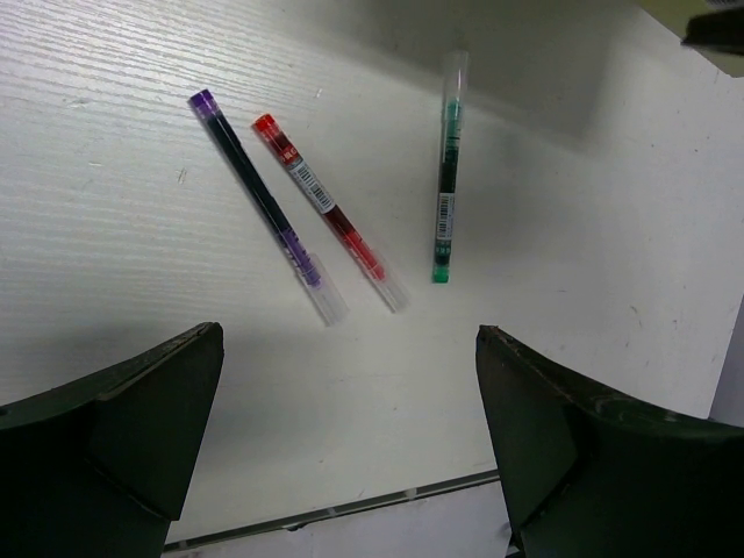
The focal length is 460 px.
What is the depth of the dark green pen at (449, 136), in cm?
28.3
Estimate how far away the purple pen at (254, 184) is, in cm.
24.3
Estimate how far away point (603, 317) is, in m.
0.414
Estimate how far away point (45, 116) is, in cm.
18.6
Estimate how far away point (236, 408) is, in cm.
25.5
